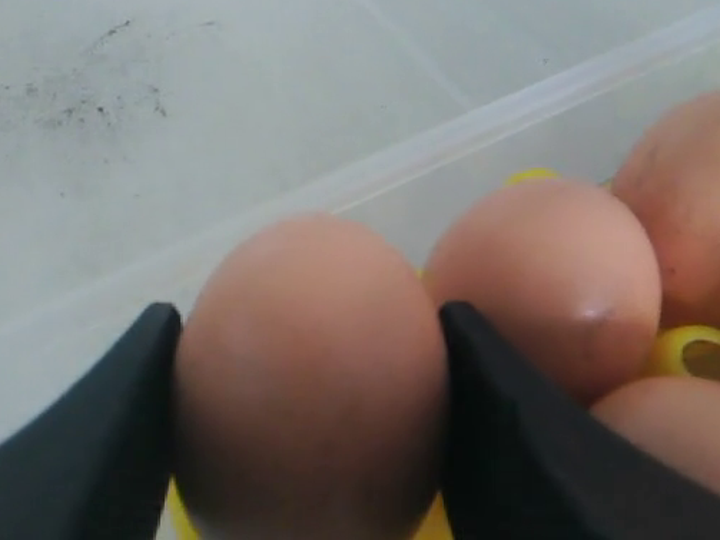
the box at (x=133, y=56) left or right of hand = Left.
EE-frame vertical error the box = 1.7 cm up.
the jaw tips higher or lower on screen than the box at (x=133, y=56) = Lower.
